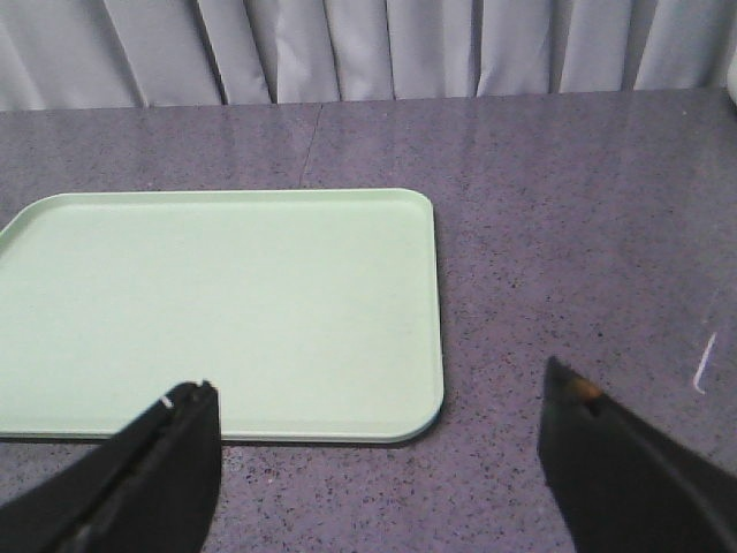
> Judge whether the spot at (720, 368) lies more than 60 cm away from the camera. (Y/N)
N
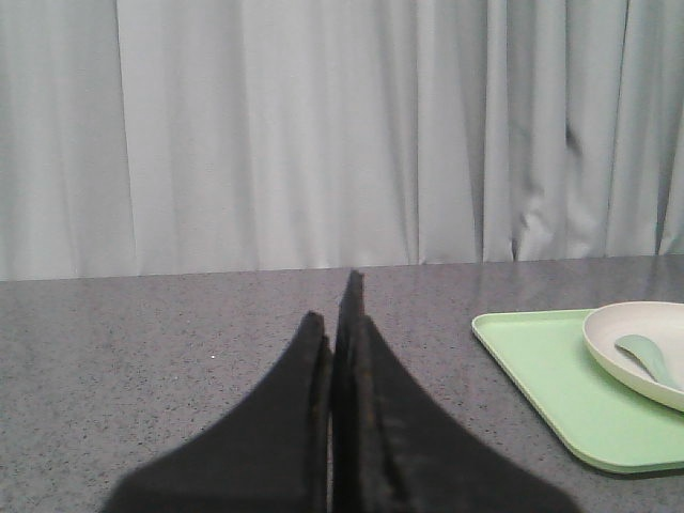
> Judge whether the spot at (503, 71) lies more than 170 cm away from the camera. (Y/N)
N
